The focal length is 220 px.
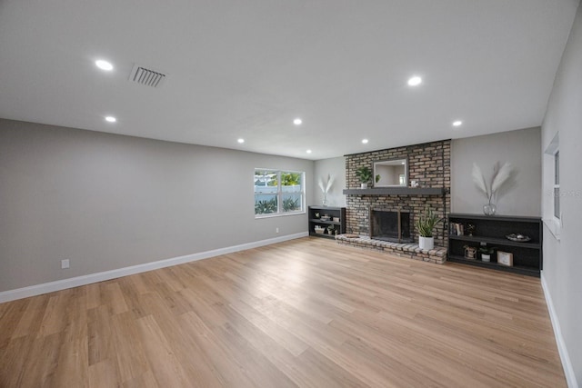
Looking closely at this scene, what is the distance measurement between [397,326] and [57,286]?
458 cm

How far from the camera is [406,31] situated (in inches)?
55.9

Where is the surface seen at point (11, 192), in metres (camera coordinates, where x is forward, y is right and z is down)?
(2.99, -3.74, -0.02)

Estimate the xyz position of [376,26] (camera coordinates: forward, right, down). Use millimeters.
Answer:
(1376, 528, -1028)

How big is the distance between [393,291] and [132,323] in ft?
10.3

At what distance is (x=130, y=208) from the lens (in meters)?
3.92

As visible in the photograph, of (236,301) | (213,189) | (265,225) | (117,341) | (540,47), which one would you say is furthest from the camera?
(265,225)

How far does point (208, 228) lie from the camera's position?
4.86 metres

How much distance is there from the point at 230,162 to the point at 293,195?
2293mm

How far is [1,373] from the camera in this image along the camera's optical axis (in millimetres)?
1740

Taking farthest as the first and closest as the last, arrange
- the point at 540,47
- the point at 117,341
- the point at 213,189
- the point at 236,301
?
the point at 213,189 → the point at 236,301 → the point at 117,341 → the point at 540,47

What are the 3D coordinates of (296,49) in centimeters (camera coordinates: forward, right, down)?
(160, 4, -103)

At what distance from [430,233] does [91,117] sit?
5952 mm

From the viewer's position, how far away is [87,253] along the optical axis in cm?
351

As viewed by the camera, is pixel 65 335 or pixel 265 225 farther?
pixel 265 225

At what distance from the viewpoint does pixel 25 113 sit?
2.74m

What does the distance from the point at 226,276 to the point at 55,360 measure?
6.60ft

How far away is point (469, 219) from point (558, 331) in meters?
2.66

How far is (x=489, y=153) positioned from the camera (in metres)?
4.12

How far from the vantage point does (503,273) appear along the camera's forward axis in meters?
3.62

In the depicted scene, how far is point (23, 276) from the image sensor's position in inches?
120

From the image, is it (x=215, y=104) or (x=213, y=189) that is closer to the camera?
(x=215, y=104)

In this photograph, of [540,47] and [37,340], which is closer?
[540,47]
